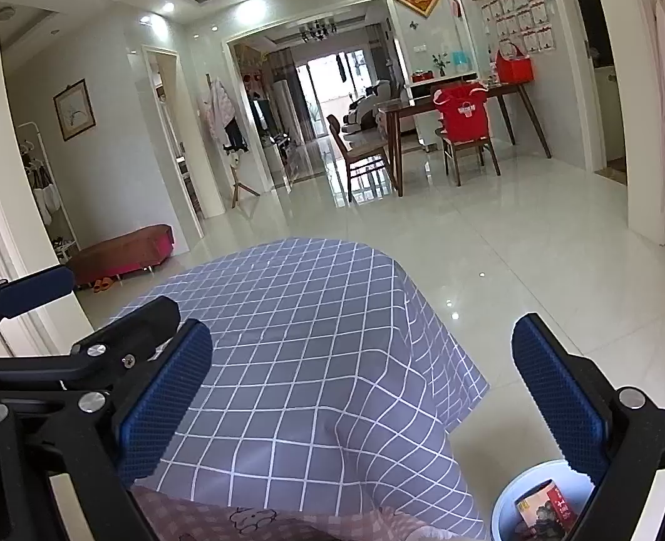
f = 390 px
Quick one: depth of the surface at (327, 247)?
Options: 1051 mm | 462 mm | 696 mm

696 mm

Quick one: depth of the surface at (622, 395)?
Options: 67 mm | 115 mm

67 mm

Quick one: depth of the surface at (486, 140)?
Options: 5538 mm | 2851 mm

2851 mm

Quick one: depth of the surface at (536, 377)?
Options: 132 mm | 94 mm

94 mm

